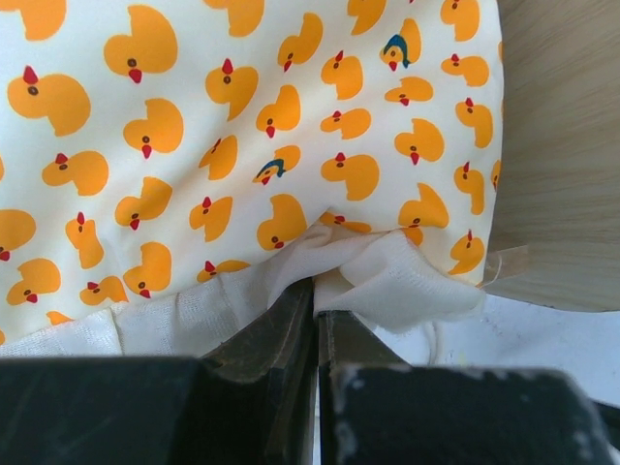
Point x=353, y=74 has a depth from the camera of 137 mm.
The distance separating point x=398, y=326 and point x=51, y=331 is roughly 113 mm.
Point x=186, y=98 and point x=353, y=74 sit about 54 mm from each other.
